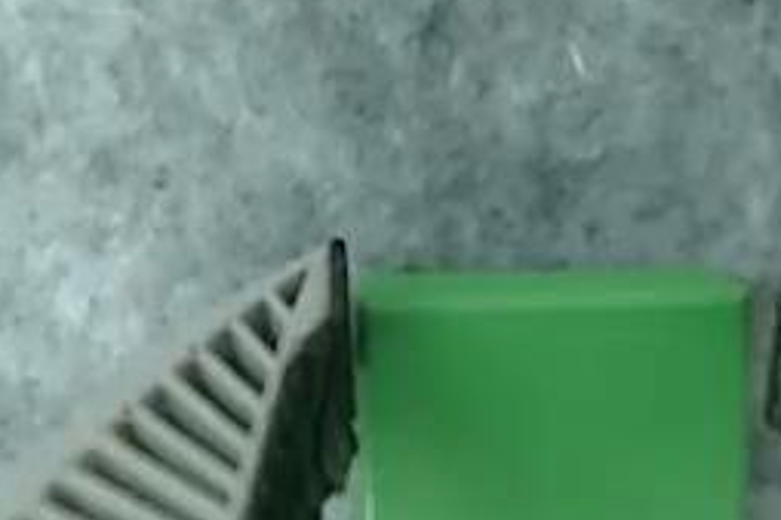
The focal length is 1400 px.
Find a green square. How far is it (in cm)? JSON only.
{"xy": [551, 420], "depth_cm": 12.6}
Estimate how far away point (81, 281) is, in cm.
13.0
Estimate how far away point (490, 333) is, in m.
0.125
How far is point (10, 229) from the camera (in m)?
0.129
